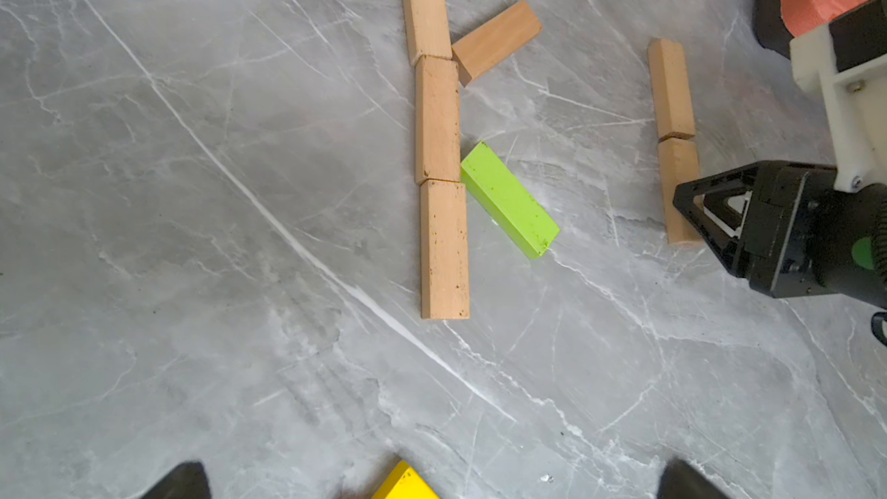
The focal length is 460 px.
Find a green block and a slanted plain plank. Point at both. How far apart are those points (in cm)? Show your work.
Green block: at (497, 188), depth ≈ 28.7 cm
Slanted plain plank: at (488, 46), depth ≈ 30.6 cm
Difference across the image ≈ 9.1 cm
Depth difference = 30.6 − 28.7 = 1.9 cm
Total distance = √(difference across the image² + depth difference²) = √(9.1² + 1.9²) = 9.3 cm
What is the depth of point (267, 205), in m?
0.247
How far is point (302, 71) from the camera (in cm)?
27.0
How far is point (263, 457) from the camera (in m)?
0.223
